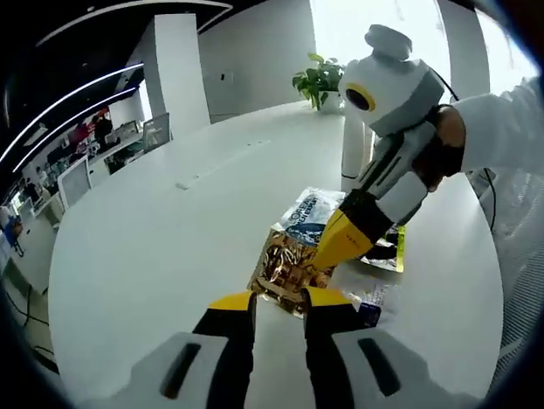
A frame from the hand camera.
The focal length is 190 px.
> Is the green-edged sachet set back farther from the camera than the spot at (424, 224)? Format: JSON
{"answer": false}
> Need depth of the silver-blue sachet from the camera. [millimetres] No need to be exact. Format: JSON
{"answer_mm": 238}
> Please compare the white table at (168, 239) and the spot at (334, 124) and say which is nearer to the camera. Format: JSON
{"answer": "white table at (168, 239)"}
